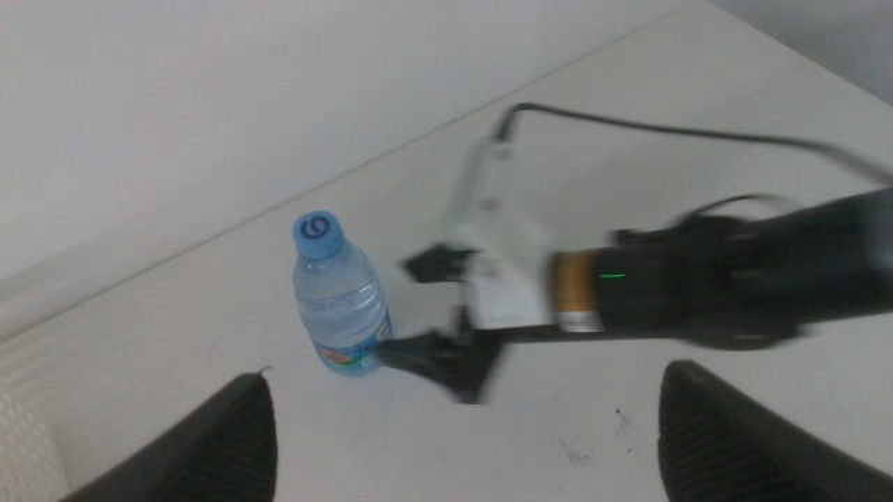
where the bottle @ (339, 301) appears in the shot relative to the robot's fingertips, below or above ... above
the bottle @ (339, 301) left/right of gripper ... left
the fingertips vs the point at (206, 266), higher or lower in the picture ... lower
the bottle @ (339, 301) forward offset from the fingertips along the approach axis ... 29cm
